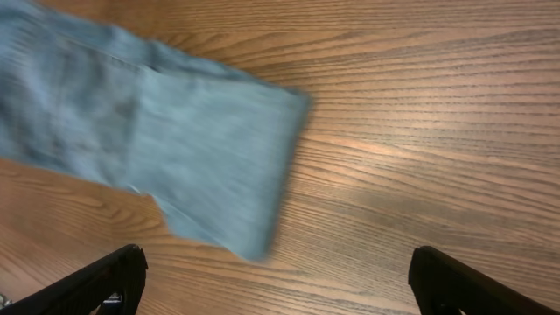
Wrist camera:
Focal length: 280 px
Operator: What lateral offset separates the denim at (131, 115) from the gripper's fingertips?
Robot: Left 220mm.
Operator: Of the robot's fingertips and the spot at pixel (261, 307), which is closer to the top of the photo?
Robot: The robot's fingertips.
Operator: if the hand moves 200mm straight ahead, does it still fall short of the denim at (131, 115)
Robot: Yes.
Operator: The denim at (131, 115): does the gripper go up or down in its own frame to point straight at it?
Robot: Down.
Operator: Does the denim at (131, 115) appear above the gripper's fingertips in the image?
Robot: Yes.
